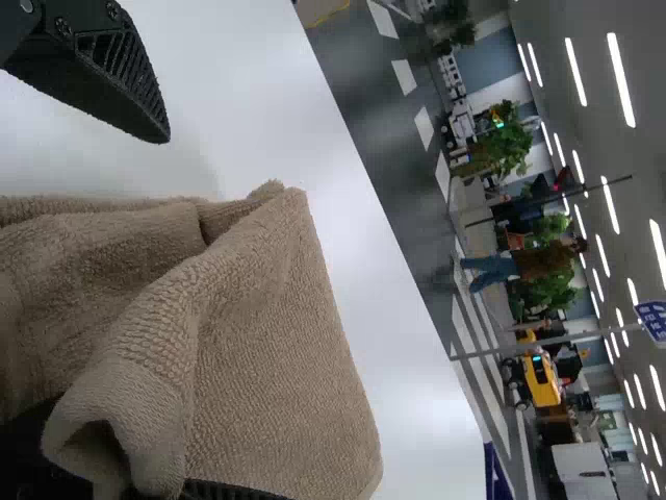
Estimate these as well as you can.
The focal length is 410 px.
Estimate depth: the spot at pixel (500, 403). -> about 5.88 meters
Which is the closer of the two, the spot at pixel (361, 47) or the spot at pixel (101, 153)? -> the spot at pixel (101, 153)
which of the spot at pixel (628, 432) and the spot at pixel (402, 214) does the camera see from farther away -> the spot at pixel (628, 432)
